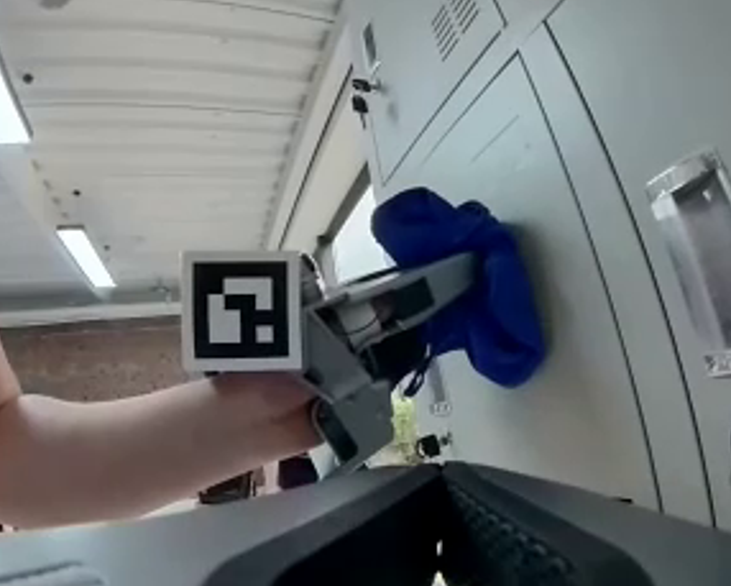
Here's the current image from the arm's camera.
* **camera-to-recessed handle at [716, 262] distance:** 5.3 inches.
* **camera-to-point at [213, 118] distance:** 90.2 inches.
* **camera-to-cloth at [504, 326] distance:** 9.6 inches.
* **camera-to-point at [658, 477] distance:** 6.6 inches.
* **camera-to-point at [123, 392] distance:** 172.1 inches.
* **camera-to-point at [596, 193] distance:** 7.8 inches.
